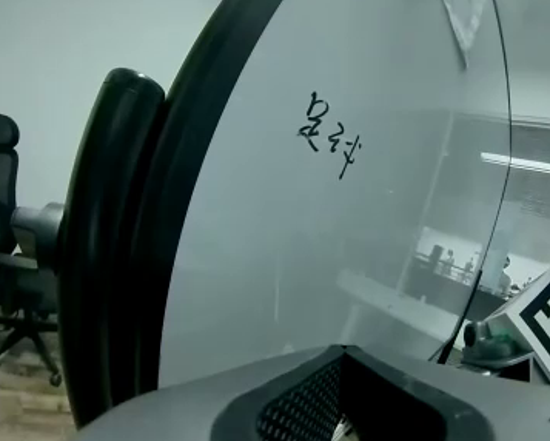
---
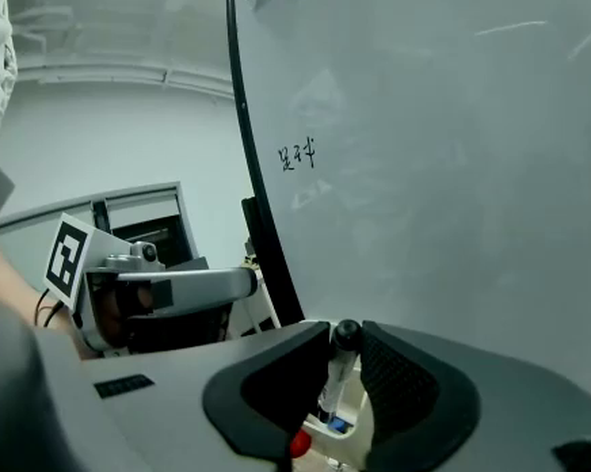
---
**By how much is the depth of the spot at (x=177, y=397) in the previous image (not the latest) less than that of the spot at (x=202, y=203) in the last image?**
211.3 cm.

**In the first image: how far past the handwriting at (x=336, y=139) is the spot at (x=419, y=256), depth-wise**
11.7 cm.

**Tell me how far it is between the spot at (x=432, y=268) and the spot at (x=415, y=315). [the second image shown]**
5.0 cm.

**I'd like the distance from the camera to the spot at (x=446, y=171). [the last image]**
11.5 cm.

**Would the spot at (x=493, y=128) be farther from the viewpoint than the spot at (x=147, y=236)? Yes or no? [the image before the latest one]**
Yes.

